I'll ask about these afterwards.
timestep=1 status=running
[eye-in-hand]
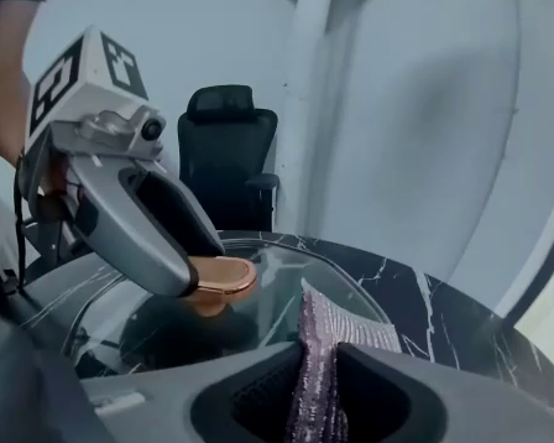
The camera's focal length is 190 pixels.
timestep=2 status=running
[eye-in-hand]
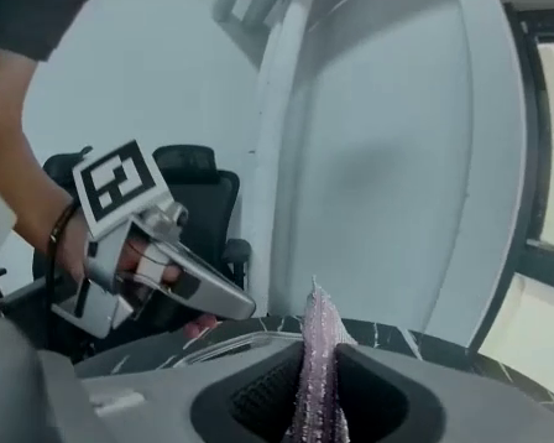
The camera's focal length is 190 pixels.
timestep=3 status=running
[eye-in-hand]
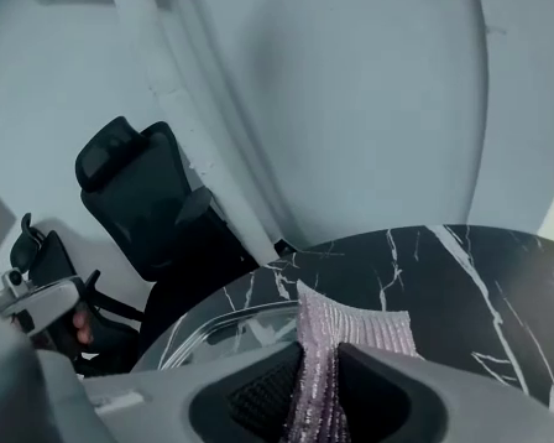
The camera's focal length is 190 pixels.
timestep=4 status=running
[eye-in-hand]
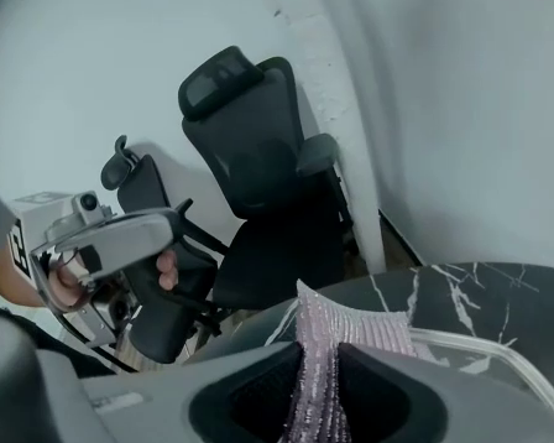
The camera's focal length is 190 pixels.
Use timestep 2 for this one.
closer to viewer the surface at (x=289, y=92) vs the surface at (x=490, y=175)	the surface at (x=490, y=175)
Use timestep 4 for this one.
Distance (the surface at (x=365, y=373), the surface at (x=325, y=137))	0.473 m
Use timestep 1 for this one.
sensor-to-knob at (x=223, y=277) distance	0.112 m
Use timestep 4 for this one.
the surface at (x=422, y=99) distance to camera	0.326 m
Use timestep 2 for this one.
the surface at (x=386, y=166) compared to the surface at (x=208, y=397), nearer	the surface at (x=208, y=397)
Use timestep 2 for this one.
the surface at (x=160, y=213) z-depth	0.154 m
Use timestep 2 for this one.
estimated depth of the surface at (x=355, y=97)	0.528 m
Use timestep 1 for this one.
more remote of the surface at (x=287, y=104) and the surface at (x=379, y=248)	the surface at (x=287, y=104)
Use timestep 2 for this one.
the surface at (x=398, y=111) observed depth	0.380 m
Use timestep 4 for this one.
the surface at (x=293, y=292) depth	0.505 m
